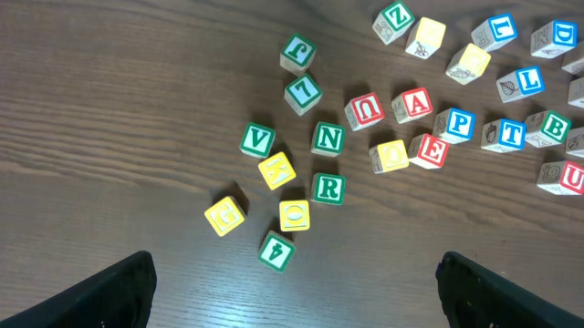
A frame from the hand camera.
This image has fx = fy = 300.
> am I lined up on the yellow block located at [276, 169] to within 4 cm
no
> What's the fingertip-to-target distance if the target is the yellow-edged block located at [224, 214]? Answer in centimetres. Just the number.
21.5
> gripper pushed 10 cm where it points... still short of the yellow block located at [276, 169]?
yes
